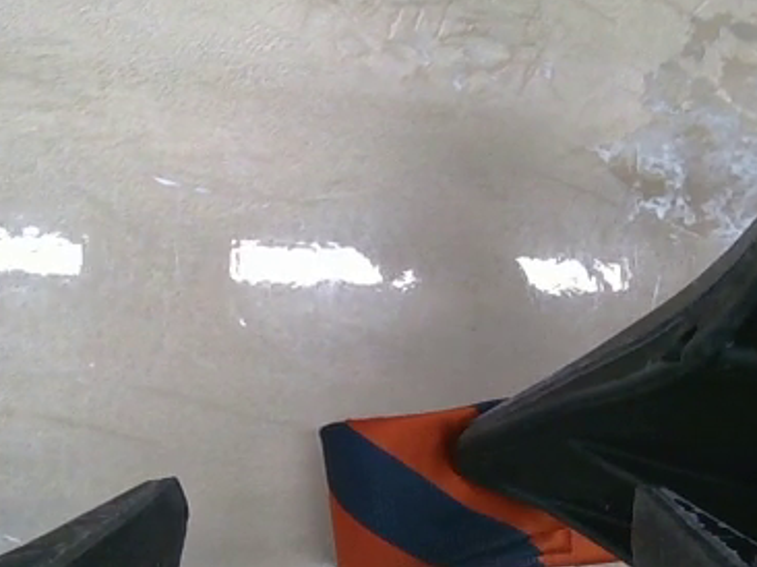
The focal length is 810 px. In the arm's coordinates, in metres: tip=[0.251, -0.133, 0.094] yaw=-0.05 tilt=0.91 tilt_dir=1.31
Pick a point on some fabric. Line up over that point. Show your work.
Fabric: at (410, 524)
Spot straight below the gripper: (345, 472)
Offset right in the image ≈ 0.018 m
Offset up in the image ≈ -0.014 m
Image right, in the arm's axes = (cos(yaw), sin(yaw)) = (cos(-0.05), sin(-0.05)) = (0.999, -0.050)
Image up, in the arm's axes = (-sin(yaw), cos(yaw)) = (0.050, 0.999)
Move = offset right × image right + offset up × image up = 0.018 × (0.999, -0.050) + (-0.014) × (0.050, 0.999) = (0.017, -0.015) m
New position = tip + move = (0.251, -0.133) + (0.017, -0.015) = (0.268, -0.148) m
Length of the move = √(0.017² + (-0.015)²) = 0.023 m
Lined up to begin with (within 0.02 m)? 0.023 ≥ 0.02, so no
